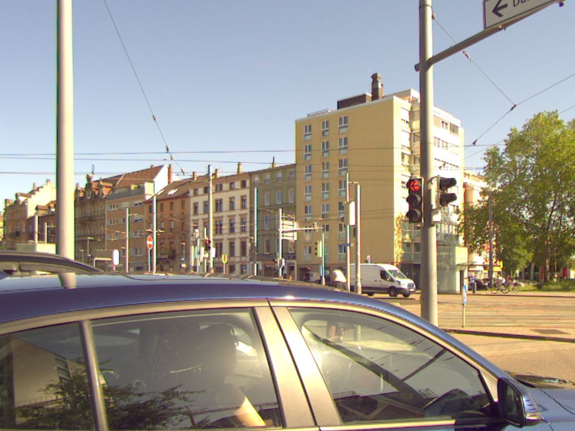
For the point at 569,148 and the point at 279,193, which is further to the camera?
the point at 279,193

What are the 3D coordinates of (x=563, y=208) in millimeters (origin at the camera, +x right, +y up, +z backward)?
(35771, 765, -73286)

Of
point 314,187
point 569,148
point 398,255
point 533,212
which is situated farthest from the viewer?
point 314,187

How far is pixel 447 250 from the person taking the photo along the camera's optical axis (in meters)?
51.4

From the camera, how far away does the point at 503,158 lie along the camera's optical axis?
2825 inches

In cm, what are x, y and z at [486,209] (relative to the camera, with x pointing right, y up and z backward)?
(2218, 64, -6282)

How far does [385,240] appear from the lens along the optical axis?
68.5 m

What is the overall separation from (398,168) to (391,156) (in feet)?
6.59

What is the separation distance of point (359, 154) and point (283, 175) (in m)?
13.0

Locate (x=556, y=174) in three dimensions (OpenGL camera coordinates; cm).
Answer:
(2814, 401, -5943)

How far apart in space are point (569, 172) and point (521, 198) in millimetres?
7133

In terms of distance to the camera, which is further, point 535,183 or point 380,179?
point 380,179

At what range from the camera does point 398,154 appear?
70408 mm

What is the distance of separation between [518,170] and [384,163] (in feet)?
51.2

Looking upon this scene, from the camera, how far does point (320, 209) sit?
248ft

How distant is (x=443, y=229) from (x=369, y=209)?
12.5m

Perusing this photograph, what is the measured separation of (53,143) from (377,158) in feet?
209

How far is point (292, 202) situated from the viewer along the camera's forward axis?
259 feet

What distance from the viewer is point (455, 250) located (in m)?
51.3

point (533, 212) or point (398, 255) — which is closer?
point (533, 212)

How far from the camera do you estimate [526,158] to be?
67.6m

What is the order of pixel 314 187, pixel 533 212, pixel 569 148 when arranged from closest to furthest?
pixel 569 148, pixel 533 212, pixel 314 187

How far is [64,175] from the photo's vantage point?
854 cm
